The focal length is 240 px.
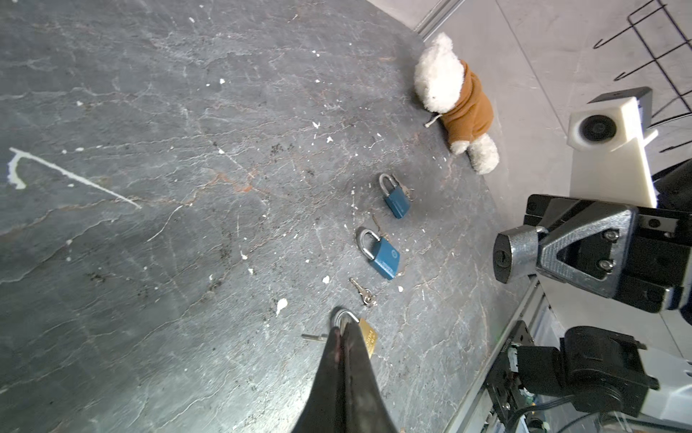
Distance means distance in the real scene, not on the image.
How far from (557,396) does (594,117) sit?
37.0 centimetres

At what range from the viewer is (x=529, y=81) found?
60.1 cm

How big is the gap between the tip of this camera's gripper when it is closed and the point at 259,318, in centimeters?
12.9

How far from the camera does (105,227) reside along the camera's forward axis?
159 mm

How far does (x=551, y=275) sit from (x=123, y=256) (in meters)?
0.314

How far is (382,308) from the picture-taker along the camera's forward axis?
0.280 m

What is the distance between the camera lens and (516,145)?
63.6cm

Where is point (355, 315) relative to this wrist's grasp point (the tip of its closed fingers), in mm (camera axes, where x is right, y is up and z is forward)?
(11, -57, 161)

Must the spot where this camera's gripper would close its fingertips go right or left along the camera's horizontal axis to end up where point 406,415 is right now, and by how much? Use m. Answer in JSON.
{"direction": "right", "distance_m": 0.064}

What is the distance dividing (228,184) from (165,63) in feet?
0.389

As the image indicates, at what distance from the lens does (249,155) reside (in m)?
0.242

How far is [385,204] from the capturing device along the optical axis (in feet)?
1.140

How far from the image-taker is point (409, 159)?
0.432 metres

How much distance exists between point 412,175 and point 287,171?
0.241m

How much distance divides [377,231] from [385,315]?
0.096 meters

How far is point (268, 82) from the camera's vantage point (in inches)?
11.37

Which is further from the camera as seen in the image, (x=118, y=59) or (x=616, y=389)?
(x=616, y=389)

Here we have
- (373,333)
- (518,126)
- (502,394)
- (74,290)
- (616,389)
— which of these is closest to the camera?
(74,290)

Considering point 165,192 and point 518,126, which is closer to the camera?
point 165,192

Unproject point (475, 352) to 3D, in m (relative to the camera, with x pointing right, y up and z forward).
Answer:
(0.193, -0.205, 0.361)

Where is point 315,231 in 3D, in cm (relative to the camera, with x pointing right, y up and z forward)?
(-3.2, -2.6, 25.9)

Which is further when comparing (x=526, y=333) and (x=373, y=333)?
(x=526, y=333)

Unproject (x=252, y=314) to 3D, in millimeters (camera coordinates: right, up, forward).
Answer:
(-75, -82, 195)

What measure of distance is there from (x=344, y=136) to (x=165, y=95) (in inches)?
8.00

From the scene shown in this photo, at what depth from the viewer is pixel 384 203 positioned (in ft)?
1.138

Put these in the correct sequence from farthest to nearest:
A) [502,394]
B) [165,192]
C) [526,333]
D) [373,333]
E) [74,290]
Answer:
[526,333] → [502,394] → [373,333] → [165,192] → [74,290]

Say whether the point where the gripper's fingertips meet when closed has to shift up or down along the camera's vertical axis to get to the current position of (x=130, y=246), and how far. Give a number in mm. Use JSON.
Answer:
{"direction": "up", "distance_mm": 24}
